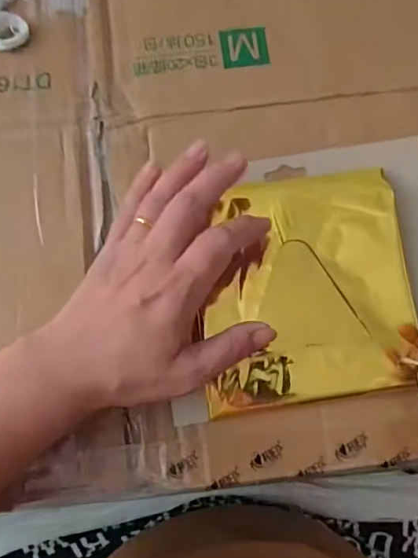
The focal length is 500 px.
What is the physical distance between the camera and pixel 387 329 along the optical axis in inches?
11.84

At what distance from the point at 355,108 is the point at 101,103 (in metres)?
0.180

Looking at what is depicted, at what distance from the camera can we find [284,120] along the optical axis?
355 millimetres

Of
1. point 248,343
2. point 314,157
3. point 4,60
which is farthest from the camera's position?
point 4,60

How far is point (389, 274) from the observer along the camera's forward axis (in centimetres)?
30.4

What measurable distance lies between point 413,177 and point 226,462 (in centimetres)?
22.3

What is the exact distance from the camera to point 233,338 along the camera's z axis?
0.275 meters

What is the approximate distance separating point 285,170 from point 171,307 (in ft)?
0.459

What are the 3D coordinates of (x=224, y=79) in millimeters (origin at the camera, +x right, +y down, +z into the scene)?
(11, -143, 363)

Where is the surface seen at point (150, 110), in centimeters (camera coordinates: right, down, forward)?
(-4.1, -11.8, 35.7)

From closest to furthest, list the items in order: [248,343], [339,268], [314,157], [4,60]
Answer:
[248,343]
[339,268]
[314,157]
[4,60]

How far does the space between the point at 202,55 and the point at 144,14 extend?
0.189ft

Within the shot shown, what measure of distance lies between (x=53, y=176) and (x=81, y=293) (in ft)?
0.353

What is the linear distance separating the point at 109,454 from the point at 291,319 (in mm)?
140

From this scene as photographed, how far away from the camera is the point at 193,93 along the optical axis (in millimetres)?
360

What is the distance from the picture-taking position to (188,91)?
14.20 inches

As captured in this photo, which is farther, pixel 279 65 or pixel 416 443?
pixel 279 65

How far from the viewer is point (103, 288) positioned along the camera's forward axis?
0.273 m

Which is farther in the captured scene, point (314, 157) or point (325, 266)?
point (314, 157)

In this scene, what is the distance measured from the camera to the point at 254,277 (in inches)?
12.28

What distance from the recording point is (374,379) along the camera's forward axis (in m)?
0.297

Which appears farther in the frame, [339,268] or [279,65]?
[279,65]

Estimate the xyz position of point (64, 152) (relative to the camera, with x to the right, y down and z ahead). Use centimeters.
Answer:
(-9.9, -8.7, 35.2)
